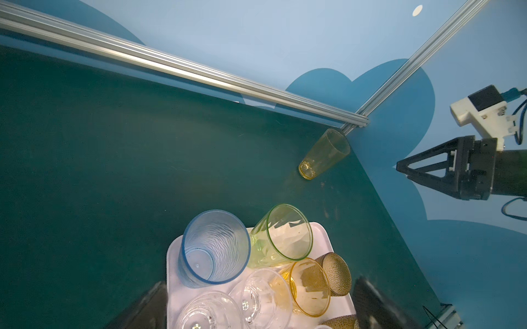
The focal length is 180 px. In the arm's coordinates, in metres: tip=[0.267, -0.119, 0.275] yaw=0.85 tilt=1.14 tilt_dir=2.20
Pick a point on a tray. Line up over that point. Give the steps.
Tray: pixel (182, 294)
Going straight down, the gripper lands at: (184, 313)
Error right in the picture ≈ -0.008 m
Error up in the picture ≈ 0.024 m
Picture right, in the arm's axes = (cos(yaw), sin(yaw)) = (cos(0.85), sin(0.85)) = (0.660, 0.751)
Picture up, in the arm's axes = (-sin(yaw), cos(yaw)) = (-0.751, 0.660)
Move = error right * picture right + error up * picture up = -0.008 * (0.660, 0.751) + 0.024 * (-0.751, 0.660) = (-0.023, 0.010) m
New position = tip + move = (0.267, -0.119) + (-0.023, 0.010) = (0.244, -0.109) m
Length of the move = sqrt((-0.023)^2 + 0.010^2) = 0.025 m
Lined up before the move (within 0.02 m)? 0.025 >= 0.02, so no
